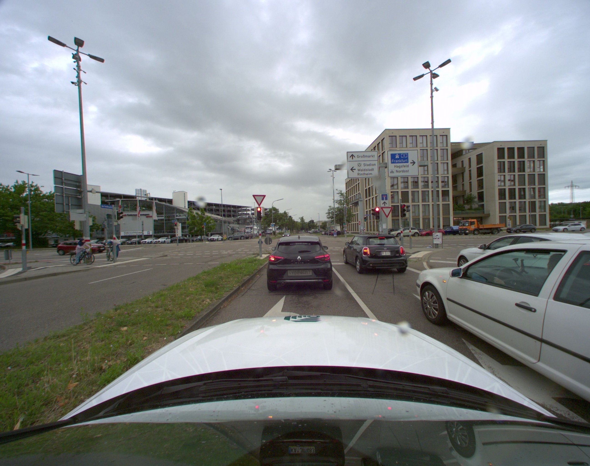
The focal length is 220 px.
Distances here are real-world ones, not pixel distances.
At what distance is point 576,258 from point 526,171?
8098 cm

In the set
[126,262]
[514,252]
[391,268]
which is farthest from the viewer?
[126,262]

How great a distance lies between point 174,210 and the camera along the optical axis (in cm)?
6035

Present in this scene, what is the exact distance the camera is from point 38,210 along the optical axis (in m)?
41.0

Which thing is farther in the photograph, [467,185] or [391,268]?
[467,185]

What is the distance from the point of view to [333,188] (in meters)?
46.3

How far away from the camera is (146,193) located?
947 inches

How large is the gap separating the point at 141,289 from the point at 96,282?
2.84 m

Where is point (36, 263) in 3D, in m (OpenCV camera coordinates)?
(-19.43, 2.31, 16.31)

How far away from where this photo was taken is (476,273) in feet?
9.66

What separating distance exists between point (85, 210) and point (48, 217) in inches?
1639

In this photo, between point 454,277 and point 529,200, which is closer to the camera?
point 454,277

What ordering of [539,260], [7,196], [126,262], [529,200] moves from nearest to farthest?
[539,260], [126,262], [7,196], [529,200]

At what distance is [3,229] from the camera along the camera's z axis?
126 feet

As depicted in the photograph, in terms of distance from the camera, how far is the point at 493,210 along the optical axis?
58.4 meters

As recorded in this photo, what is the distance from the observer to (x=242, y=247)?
2373cm

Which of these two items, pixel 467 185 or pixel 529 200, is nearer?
pixel 529 200

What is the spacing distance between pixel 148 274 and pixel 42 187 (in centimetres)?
5534

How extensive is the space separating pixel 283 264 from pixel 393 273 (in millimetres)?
4351

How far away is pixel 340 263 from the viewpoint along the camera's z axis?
10462 millimetres

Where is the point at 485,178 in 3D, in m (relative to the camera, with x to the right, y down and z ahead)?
(50.96, -14.24, 60.50)

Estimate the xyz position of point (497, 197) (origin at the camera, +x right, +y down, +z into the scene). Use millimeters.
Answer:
(51514, -8703, 57183)

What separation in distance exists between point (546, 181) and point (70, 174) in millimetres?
91833
